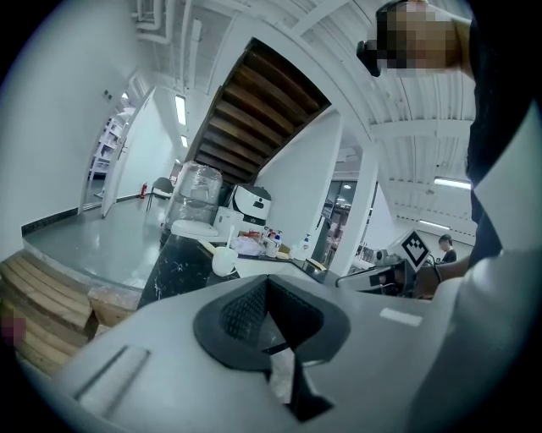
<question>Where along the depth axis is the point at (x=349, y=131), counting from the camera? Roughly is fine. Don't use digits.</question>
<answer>one hundred fifty-nine centimetres</answer>
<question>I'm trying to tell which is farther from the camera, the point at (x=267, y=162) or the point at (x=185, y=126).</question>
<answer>the point at (x=185, y=126)</answer>
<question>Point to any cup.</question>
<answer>(x=224, y=263)</answer>
